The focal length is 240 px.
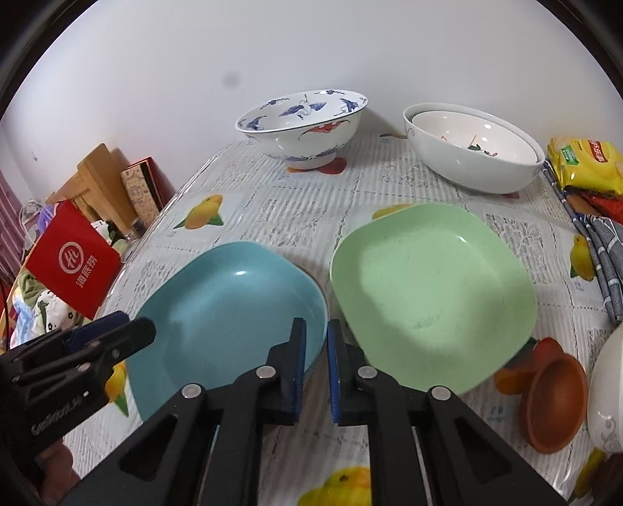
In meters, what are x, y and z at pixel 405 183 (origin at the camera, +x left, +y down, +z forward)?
(-0.106, -0.097, 0.260)

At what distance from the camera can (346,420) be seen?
0.207 ft

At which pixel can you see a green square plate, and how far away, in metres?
(432, 292), 0.174 metres

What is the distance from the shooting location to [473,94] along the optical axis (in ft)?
0.81

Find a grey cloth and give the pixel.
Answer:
(608, 249)

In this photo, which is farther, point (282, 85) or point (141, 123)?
point (141, 123)

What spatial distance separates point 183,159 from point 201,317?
1.726 feet

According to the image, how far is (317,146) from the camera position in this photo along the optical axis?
256 millimetres

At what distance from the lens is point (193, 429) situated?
0.155 ft

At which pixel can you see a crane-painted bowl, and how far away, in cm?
(304, 127), 22.2 cm

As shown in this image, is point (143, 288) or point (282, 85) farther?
point (282, 85)

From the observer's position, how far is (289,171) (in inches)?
12.59

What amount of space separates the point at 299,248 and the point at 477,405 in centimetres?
19.9

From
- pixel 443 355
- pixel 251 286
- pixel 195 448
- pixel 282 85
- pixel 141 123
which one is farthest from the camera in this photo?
pixel 141 123

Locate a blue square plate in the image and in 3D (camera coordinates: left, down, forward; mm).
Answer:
(230, 308), at (64, 32, 169)

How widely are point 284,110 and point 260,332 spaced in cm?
35.1

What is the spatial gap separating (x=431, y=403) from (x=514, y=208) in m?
0.27

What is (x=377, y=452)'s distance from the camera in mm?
44

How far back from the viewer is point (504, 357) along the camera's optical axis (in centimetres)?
10.8

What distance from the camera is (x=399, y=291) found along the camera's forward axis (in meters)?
0.18

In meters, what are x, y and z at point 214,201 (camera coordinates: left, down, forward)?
(0.141, -0.089, 0.303)

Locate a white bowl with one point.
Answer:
(608,393)

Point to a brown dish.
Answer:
(555,403)
